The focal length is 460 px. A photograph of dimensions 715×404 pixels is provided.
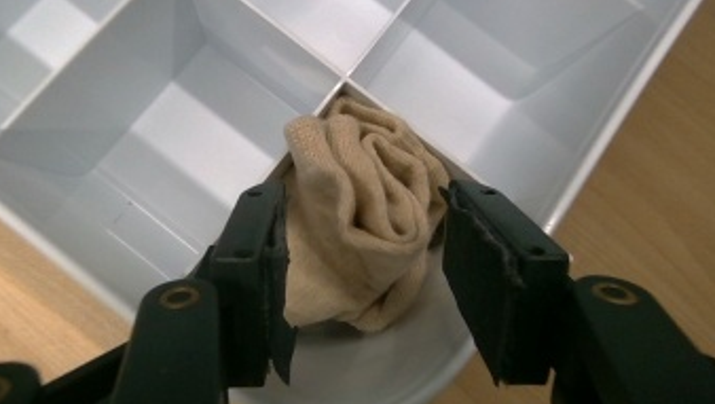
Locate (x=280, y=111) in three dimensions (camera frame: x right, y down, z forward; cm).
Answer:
(-3.1, -3.6, 18.0)

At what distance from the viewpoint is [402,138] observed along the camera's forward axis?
0.376 feet

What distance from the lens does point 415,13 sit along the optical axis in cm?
17.1

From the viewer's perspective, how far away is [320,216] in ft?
0.34

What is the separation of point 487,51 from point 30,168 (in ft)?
0.57

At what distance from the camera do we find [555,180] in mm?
123

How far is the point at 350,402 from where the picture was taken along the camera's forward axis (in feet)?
0.35

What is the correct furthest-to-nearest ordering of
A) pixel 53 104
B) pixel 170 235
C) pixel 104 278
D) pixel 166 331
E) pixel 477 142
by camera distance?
1. pixel 477 142
2. pixel 170 235
3. pixel 53 104
4. pixel 104 278
5. pixel 166 331

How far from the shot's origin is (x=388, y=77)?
189mm

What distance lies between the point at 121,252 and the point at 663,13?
178 mm

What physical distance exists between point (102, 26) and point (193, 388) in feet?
0.37

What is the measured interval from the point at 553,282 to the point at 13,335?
182 millimetres

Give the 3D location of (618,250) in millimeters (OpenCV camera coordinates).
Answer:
(107, 20, 197)

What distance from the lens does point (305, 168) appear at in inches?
3.94

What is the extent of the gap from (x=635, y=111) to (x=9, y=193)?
23.1 centimetres

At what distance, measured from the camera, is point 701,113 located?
0.21 meters

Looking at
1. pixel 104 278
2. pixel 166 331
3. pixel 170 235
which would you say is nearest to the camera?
pixel 166 331

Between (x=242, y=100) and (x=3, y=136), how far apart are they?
3.27 inches

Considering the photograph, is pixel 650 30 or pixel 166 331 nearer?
pixel 166 331

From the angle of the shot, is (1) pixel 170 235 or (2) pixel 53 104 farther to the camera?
(1) pixel 170 235

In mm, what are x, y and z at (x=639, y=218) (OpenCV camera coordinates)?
(118, 7, 200)

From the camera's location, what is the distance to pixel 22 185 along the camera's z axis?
0.393 ft

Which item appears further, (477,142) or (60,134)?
(477,142)
